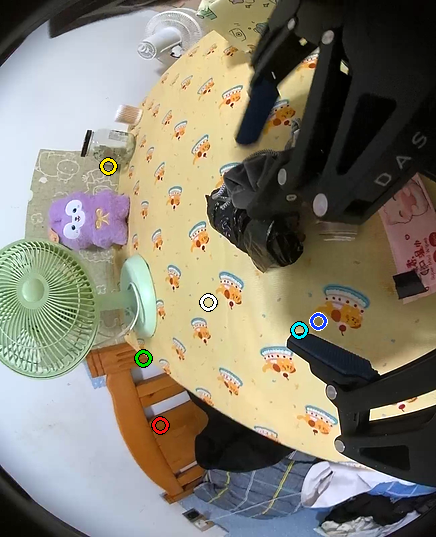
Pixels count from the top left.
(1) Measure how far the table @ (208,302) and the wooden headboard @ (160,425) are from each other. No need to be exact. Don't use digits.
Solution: six hundred thirty-six millimetres
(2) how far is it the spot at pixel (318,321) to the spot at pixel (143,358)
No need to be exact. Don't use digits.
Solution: five hundred forty-two millimetres
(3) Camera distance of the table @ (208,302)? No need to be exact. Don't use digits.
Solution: two hundred forty-one millimetres
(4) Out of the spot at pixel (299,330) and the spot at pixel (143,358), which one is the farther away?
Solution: the spot at pixel (143,358)
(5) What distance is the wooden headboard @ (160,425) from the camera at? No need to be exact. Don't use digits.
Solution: five hundred thirty-two millimetres
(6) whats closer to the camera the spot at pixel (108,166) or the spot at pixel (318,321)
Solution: the spot at pixel (318,321)
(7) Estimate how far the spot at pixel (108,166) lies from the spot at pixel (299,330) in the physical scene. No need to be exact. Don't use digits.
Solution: six hundred twenty-one millimetres
